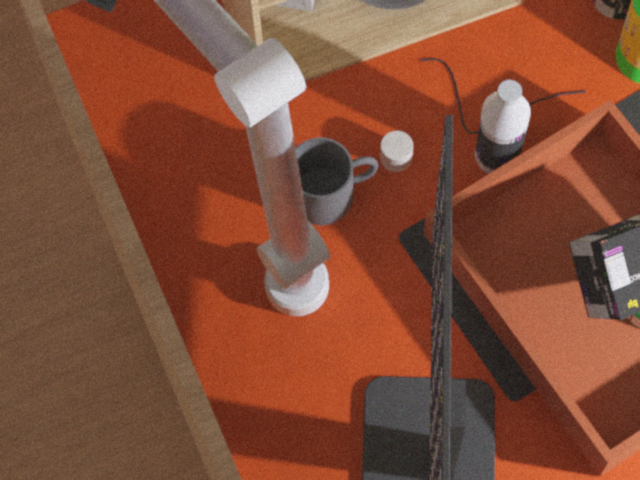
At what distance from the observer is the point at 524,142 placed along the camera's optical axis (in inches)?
89.08

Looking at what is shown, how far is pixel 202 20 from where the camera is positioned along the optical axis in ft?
5.628

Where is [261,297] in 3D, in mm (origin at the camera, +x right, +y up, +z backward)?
(-78, -77, -2189)

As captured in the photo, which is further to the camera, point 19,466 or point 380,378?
point 19,466

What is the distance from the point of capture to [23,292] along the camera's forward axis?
3.198 m

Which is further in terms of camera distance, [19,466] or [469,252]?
[19,466]

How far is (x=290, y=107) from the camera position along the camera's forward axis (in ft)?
7.513

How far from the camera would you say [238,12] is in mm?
2211

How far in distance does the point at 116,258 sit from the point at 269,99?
1.610 meters

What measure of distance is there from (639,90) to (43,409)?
1.384m

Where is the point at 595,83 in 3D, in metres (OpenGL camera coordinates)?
(0.387, 0.220, -2.293)

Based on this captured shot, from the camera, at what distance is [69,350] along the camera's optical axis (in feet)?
10.345

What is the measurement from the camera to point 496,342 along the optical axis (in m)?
2.157

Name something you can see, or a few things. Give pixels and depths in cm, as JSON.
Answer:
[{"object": "bottle", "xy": [502, 127], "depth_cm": 210.9}, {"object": "cylinder", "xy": [396, 151], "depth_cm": 221.7}]

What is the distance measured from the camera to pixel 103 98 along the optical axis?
7.551 feet

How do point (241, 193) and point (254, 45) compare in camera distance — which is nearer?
point (254, 45)

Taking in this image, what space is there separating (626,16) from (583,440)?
0.632 m

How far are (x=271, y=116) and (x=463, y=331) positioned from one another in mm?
577
